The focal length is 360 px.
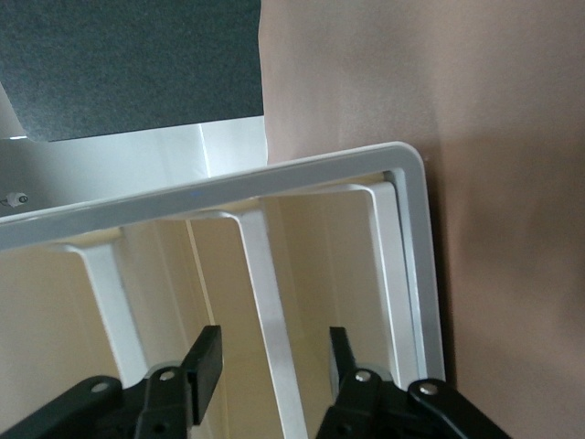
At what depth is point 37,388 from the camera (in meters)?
0.183

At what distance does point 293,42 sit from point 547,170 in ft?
1.030

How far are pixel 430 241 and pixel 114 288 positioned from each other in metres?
0.151

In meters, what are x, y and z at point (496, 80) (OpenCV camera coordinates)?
(0.076, -0.053, 0.132)

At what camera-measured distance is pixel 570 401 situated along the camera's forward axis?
0.414ft

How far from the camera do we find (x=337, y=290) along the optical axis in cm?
25.4

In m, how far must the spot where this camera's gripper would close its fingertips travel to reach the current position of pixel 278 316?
0.019

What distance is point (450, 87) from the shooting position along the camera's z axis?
0.515 ft

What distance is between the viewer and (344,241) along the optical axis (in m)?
0.226

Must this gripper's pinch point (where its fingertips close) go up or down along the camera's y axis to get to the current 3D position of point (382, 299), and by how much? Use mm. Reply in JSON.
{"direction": "up", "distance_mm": 20}

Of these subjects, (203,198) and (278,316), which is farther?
(278,316)

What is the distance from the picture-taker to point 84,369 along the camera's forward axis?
0.224 meters

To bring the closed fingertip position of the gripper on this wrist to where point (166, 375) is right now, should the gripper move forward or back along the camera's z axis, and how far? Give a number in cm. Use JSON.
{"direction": "back", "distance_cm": 4.7}

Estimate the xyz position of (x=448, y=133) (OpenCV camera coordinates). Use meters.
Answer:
(0.071, -0.042, 0.164)

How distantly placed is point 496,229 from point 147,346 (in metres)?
0.163

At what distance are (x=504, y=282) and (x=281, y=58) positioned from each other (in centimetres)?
37.5

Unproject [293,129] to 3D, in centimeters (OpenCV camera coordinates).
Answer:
(-0.2, -11.5, 43.2)

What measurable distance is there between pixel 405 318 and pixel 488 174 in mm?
86

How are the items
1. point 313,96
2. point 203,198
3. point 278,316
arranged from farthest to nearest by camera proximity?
point 313,96 > point 278,316 > point 203,198

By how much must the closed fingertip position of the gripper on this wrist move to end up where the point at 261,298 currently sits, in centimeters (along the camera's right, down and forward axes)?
(-0.6, -2.7, 0.4)

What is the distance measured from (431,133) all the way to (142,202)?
139 mm

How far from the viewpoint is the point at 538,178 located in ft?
0.401

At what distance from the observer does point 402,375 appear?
19.5 centimetres

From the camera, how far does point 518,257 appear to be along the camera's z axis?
137mm

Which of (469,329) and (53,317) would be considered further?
(53,317)

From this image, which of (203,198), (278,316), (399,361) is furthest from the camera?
(399,361)

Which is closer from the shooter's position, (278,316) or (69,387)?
(278,316)
